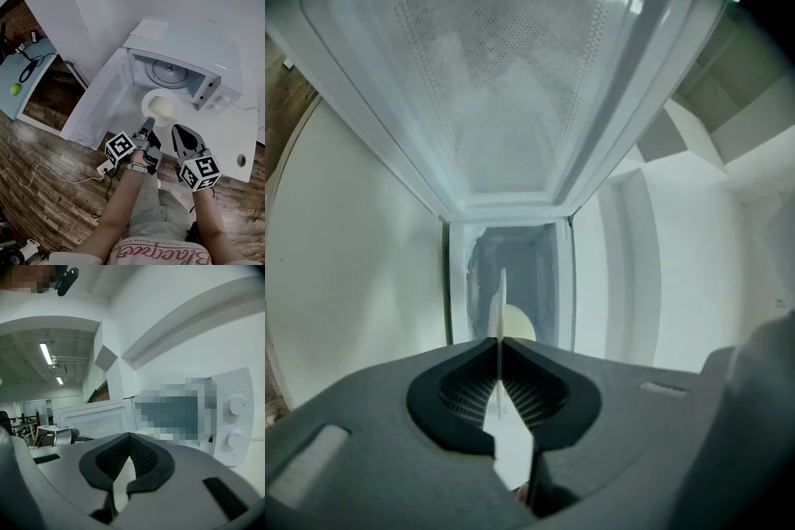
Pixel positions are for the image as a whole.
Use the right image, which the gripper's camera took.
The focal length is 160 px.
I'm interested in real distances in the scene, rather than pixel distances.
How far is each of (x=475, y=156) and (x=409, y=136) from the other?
0.227 ft

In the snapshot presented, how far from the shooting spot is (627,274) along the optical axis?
0.703 metres

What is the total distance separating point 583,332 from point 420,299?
26.03 inches

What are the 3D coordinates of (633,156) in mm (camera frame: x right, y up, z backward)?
(442, 441, -525)

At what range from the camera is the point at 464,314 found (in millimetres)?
272

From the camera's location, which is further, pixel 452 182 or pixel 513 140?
pixel 452 182

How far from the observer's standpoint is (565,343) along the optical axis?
0.959 feet

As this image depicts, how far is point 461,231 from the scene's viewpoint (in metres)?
0.269

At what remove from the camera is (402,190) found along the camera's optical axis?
142 mm

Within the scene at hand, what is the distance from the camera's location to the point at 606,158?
0.462 ft

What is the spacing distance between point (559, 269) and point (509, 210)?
5.56 inches

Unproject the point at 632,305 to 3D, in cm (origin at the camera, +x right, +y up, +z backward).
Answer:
(49.8, -19.5, -70.2)

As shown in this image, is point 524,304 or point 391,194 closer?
point 391,194

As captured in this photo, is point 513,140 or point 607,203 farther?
point 607,203

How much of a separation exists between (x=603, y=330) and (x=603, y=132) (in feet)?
2.471

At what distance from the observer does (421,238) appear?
19.5 cm

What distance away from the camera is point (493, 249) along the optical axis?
0.534 m
